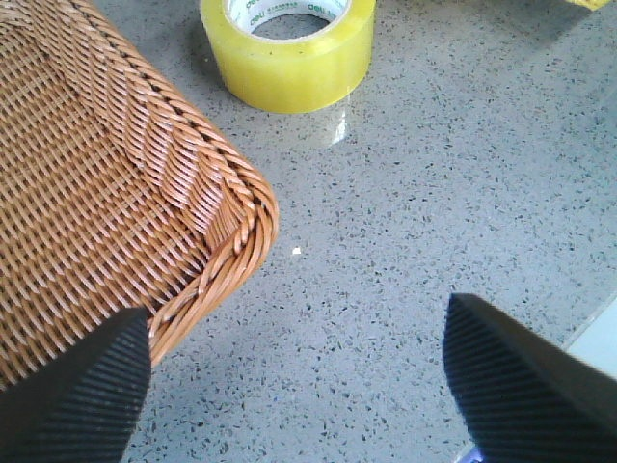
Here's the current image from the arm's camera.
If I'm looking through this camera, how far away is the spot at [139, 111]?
Approx. 266mm

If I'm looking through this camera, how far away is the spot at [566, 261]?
Approx. 259mm

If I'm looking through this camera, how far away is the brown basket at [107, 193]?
Approx. 287mm

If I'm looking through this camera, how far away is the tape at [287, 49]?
Approx. 280mm

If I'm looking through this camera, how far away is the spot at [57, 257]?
Approx. 270mm

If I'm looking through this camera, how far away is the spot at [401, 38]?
Approx. 340mm

